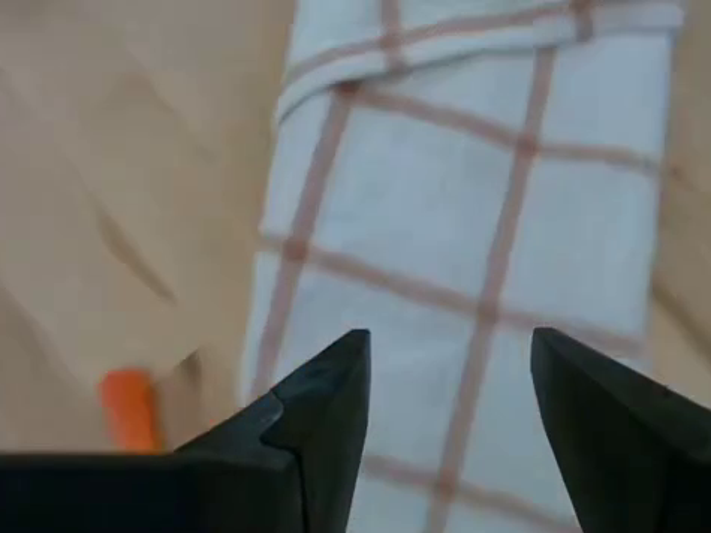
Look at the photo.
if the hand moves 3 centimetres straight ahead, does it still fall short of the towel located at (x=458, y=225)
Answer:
Yes
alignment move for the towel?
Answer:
Move 0.6 centimetres to the right and 0.9 centimetres up to align with the towel.
